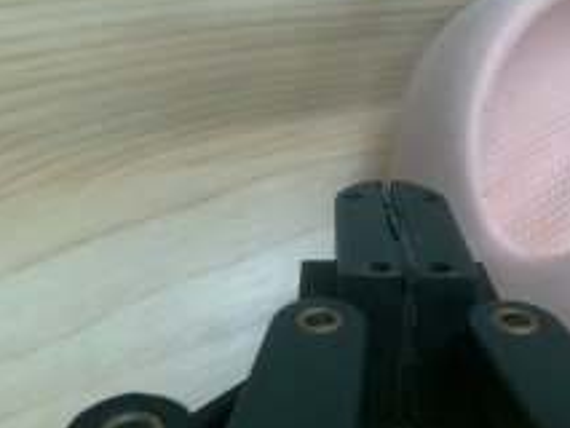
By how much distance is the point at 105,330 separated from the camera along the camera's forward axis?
4.61 inches

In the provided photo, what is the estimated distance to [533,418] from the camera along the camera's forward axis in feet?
0.187

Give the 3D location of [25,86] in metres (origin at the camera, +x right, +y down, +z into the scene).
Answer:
(-0.058, -0.028, 0.138)

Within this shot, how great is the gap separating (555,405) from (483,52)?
0.254ft

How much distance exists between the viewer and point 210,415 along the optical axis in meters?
0.069

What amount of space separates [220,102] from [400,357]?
0.267 feet

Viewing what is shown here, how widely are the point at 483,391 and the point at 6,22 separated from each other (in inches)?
5.28

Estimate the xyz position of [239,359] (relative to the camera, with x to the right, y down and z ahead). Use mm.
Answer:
(-9, 29, 117)

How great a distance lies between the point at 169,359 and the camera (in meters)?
0.116

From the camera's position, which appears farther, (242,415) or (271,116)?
(271,116)

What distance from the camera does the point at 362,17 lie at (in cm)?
15.7

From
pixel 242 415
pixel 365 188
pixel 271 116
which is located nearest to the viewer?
pixel 242 415

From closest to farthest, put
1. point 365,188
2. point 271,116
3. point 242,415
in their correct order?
point 242,415 < point 365,188 < point 271,116

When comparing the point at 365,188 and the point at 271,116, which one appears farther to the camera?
the point at 271,116

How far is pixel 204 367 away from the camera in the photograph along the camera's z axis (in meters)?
0.116

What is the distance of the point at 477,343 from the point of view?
0.071 m

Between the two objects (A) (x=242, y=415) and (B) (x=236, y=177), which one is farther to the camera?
(B) (x=236, y=177)

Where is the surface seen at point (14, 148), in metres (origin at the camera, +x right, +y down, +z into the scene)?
(-0.057, -0.014, 0.132)

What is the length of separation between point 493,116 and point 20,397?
11.8 cm

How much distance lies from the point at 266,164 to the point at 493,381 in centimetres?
8.1

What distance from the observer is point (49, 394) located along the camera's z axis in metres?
0.112

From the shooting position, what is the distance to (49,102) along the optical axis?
0.137m

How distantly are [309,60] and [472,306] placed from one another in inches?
3.48
